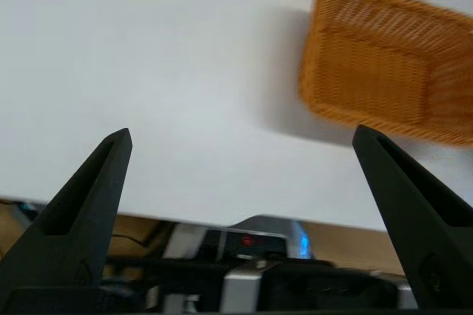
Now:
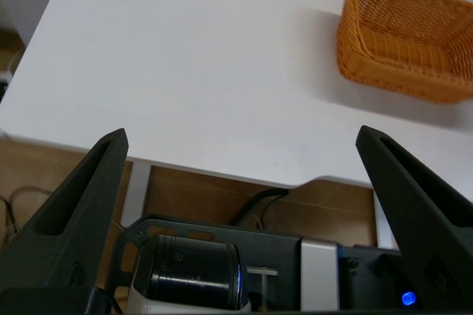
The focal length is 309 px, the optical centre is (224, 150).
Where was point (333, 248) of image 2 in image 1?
[258, 277]
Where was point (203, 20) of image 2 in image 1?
[145, 30]
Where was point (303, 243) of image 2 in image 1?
[227, 276]
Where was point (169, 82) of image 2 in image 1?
[104, 117]
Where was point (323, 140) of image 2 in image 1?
[264, 176]
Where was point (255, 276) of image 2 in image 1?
[182, 303]
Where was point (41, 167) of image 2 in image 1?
hidden
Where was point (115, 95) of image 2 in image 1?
[45, 136]
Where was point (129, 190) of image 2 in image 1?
hidden
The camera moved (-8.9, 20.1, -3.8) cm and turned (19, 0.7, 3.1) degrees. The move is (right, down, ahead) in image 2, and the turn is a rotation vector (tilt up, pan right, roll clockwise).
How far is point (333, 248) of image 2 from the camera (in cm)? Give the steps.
Same point in image 1: (258, 277)
Lens distortion: small
Without the rotation = (258, 277) rotated by (-19, -0.7, -3.1) degrees = (273, 419)
Parallax in y = 419 - 248 = 171 px
Pixels from centre = 419 - 150 = 269 px
Depth = (focal length × move down - pixels from centre × move ahead) / parallax = (309 × 20.1 - 269 × (-3.8)) / 171 = (6210.9 - (-1022.2)) / 171 = 7233.1 / 171 = 42.3 cm
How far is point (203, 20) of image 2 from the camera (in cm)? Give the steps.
Same point in image 1: (145, 30)
Lens distortion: small
Without the rotation = (145, 30) rotated by (-19, -0.7, -3.1) degrees = (143, 142)
Parallax in y = 142 - 20 = 122 px
Pixels from centre = 142 - 150 = -8 px
Depth = (focal length × move down - pixels from centre × move ahead) / parallax = (309 × 20.1 - (-8) × (-3.8)) / 122 = (6210.9 - 30.4) / 122 = 6180.5 / 122 = 50.7 cm
